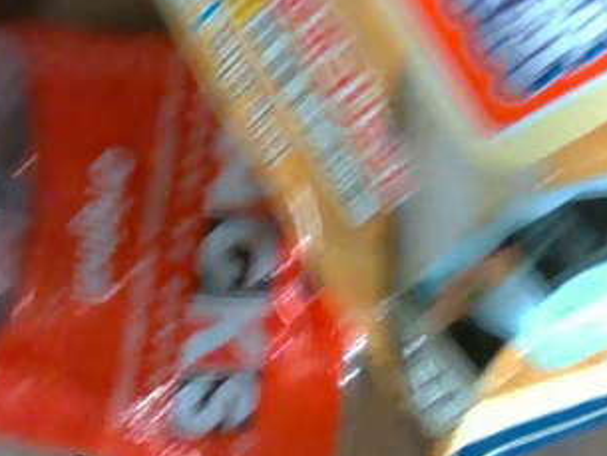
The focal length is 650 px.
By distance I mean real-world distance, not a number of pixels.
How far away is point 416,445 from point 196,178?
82 mm

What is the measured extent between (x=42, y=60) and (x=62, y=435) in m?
0.080

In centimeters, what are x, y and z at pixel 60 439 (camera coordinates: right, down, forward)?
(-5.2, 4.5, 14.3)

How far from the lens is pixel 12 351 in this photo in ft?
0.465

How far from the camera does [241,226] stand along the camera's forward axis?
141 millimetres

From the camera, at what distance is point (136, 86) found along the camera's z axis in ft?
0.472

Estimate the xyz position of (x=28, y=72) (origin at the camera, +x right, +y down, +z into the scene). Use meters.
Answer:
(-0.057, -0.033, 0.146)

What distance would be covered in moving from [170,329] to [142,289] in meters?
0.010

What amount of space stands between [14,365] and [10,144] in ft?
0.152

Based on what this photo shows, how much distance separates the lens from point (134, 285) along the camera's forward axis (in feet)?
0.460

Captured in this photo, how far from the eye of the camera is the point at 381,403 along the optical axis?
15.6 cm

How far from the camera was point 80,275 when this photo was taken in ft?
0.460

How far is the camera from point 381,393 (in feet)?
0.513

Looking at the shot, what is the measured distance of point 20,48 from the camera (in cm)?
14.8

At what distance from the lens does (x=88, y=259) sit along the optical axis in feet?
0.461

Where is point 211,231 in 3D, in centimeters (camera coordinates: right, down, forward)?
(-1.9, 0.1, 14.1)
